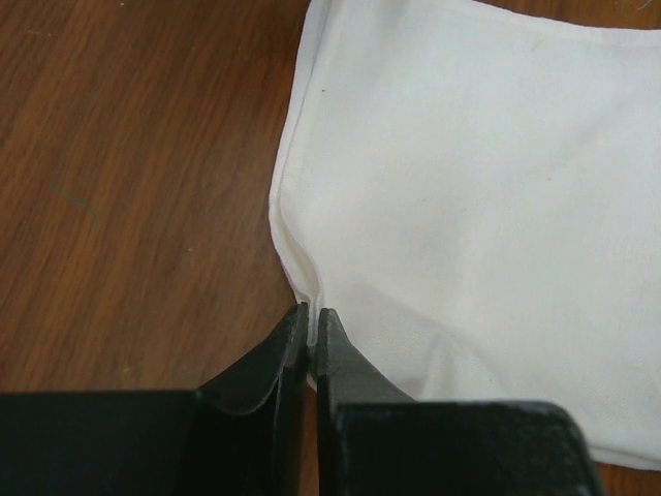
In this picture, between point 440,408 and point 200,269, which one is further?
point 200,269

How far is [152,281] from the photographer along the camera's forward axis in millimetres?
200

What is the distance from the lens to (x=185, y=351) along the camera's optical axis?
0.641 feet

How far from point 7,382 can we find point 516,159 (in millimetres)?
280

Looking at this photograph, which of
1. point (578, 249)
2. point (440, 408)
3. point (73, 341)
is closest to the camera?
point (440, 408)

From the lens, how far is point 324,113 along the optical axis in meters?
0.223

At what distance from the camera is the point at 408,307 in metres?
0.203

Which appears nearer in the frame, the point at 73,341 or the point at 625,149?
the point at 73,341

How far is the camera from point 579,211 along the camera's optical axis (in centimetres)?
21.9

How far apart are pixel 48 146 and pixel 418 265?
0.666 ft

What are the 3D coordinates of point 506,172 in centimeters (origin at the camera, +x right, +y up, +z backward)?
(9.3, 4.4, -22.1)

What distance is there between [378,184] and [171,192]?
10.9 cm

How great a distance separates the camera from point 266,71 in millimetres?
225

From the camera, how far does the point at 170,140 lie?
21.4cm

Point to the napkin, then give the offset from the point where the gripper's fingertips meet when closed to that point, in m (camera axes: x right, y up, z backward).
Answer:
(465, 207), offset (0.077, 0.048, -0.069)

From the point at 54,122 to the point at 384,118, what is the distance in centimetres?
17.7

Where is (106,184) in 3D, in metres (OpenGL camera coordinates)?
(-0.119, 0.035, -0.207)

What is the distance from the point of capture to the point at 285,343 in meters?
0.105
